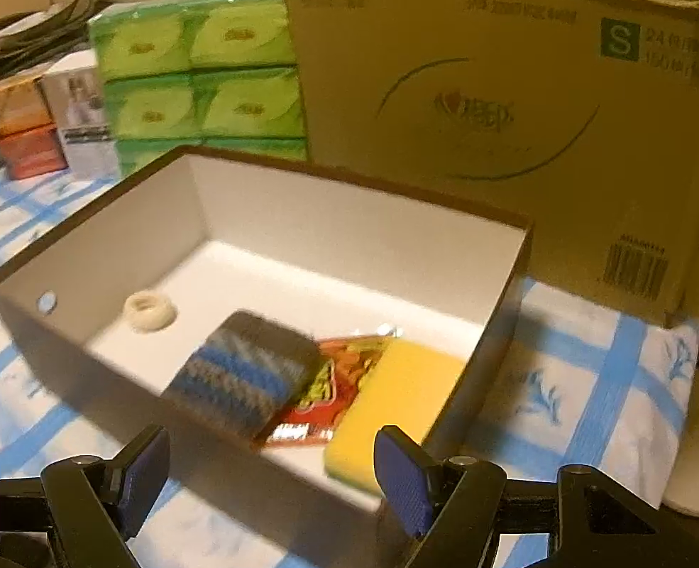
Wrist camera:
**Question:** Measure how far the spot at pixel (141, 408) and the spot at pixel (630, 409) are from each other. Measure in cm. Leave out the unit.
**Answer:** 34.8

**Question:** From this vantage point, how far off is the spot at pixel (31, 201)? Measure in cm. Leave out the unit.
**Answer:** 69.3

**Question:** From where this photo was taken, how far away is the spot at pixel (630, 409)? Measure in cm. Leave out the unit.
**Answer:** 36.3

**Question:** Which of the spot at pixel (141, 408) and the spot at pixel (56, 295) is at the front, depth-wise?
**Answer:** spot at pixel (141, 408)

